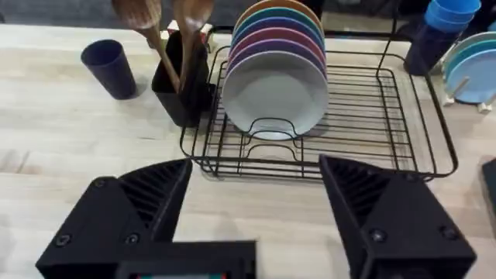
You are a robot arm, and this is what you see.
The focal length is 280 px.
Q1. Estimate depth: the rack. Give it in metres. Format: JSON
A1. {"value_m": 0.539}

Q2. The dark navy cup at pixel (112, 80) less wide than 0.1 meters? Format: JSON
A2. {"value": true}

Q3. The light blue cup at pixel (455, 11) is how far from the camera in metres? Format: JSON
A3. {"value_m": 0.526}

Q4. Where along the depth axis is the dark navy cup at pixel (112, 80), counting from the camera in metres? Format: JSON
A4. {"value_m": 0.535}

